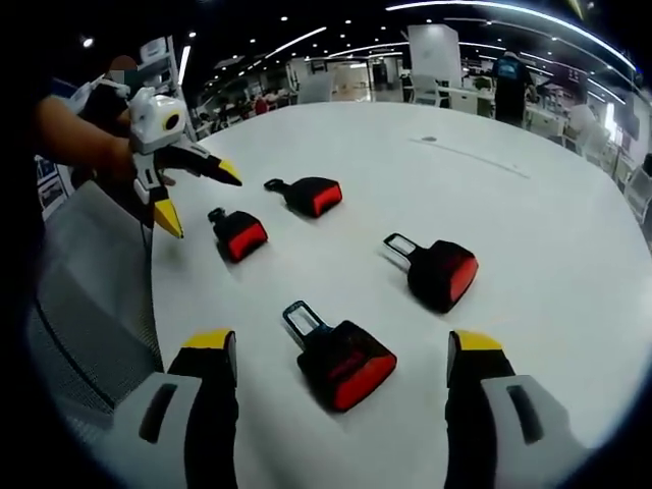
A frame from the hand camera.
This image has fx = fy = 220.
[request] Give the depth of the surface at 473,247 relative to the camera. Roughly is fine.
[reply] 20 centimetres from the camera.
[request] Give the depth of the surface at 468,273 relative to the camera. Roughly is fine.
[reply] 15 centimetres from the camera.
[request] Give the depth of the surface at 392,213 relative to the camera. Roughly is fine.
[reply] 26 centimetres from the camera.
